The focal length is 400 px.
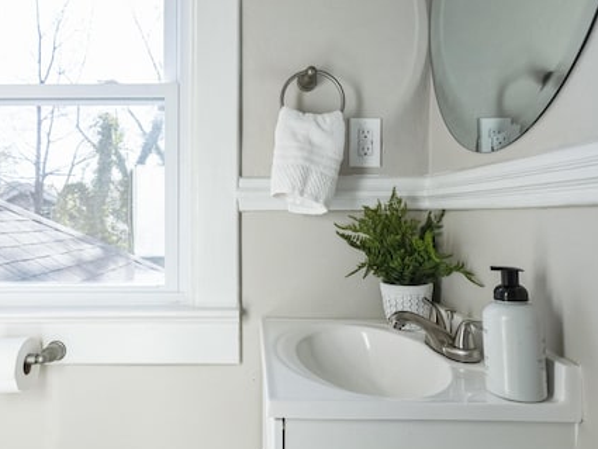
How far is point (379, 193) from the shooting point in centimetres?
104

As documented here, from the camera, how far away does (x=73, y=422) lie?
3.17 ft

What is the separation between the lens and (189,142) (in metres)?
1.00

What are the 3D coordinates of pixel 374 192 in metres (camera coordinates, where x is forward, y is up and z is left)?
(1.04, 0.08, -0.18)

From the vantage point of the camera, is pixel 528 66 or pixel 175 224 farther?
pixel 175 224

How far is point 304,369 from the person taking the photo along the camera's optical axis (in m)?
0.71

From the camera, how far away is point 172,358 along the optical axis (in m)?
0.98

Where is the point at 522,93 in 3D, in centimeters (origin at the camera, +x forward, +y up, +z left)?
(70, 21, -35)

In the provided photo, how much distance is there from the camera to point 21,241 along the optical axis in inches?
39.4

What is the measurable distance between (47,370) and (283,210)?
2.37ft

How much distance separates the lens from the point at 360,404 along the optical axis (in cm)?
57

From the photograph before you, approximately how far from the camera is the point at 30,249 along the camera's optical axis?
1005 mm

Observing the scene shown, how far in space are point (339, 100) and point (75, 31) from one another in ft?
2.42

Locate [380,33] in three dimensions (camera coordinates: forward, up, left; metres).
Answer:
(1.02, 0.48, -0.20)

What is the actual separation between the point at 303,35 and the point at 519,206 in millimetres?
631

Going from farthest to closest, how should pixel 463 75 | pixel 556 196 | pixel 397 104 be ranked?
pixel 397 104, pixel 463 75, pixel 556 196

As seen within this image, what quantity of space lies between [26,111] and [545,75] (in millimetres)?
1146

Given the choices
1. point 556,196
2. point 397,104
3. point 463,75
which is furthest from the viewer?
point 397,104

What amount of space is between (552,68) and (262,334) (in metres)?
0.70

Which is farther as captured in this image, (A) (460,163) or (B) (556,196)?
(A) (460,163)

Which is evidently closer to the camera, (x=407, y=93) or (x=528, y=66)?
(x=528, y=66)

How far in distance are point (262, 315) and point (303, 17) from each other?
2.49 feet

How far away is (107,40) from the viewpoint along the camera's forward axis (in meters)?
1.01
